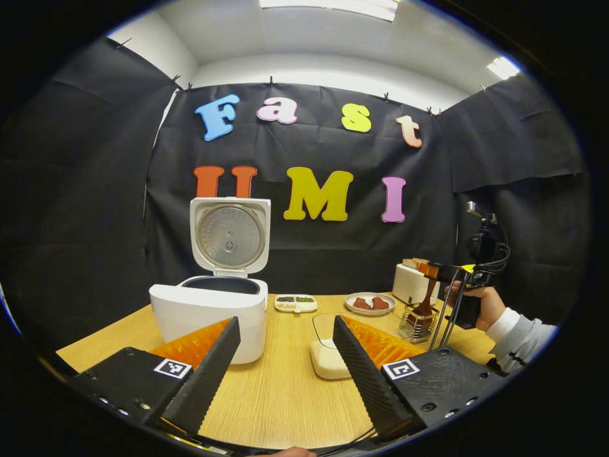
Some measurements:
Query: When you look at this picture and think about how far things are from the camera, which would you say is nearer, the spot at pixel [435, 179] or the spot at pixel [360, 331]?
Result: the spot at pixel [360, 331]
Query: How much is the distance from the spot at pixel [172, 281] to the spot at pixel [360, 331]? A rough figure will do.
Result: around 111 cm
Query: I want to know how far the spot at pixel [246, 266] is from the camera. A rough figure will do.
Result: around 57 cm
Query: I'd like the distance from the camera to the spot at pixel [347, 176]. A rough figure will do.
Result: around 103 cm
